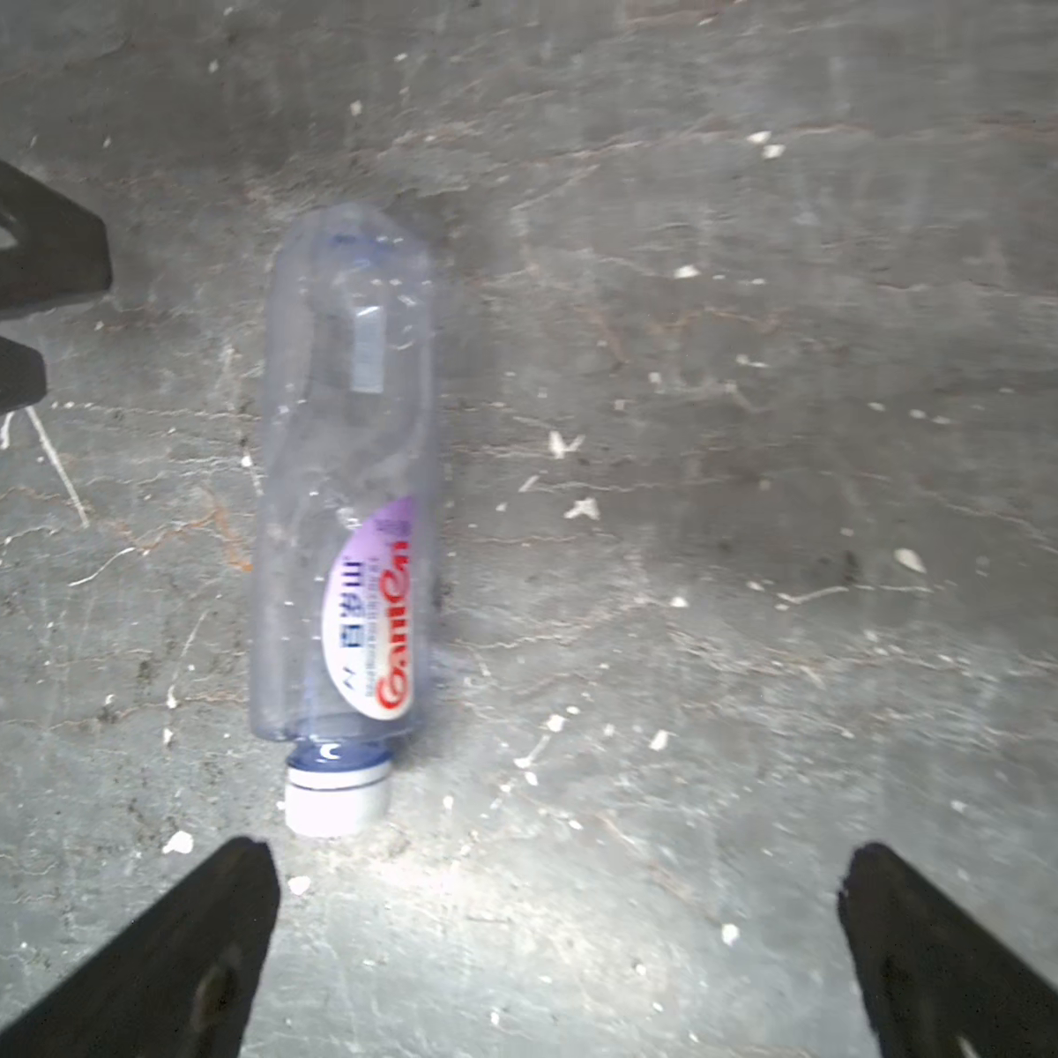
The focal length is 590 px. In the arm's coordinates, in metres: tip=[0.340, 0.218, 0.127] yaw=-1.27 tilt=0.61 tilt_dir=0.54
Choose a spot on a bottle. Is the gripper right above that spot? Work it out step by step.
Bottle: pixel (346, 513)
Going straight down, the gripper lands at: (605, 723)
Error right in the image ≈ -0.072 m
Error up in the image ≈ 0.064 m
Image right, in the arm's axes = (cos(yaw), sin(yaw)) = (cos(-1.27), sin(-1.27)) = (0.296, -0.955)
Image up, in the arm's axes = (-sin(yaw), cos(yaw)) = (0.955, 0.296)
Move = error right × image right + error up × image up = -0.072 × (0.296, -0.955) + 0.064 × (0.955, 0.296) = (0.040, 0.088) m
New position = tip + move = (0.340, 0.218) + (0.040, 0.088) = (0.380, 0.306) m
Length of the move = √(0.040² + 0.088²) = 0.097 m
Lined up (within 0.02 m)? 0.097 ≥ 0.02, so no
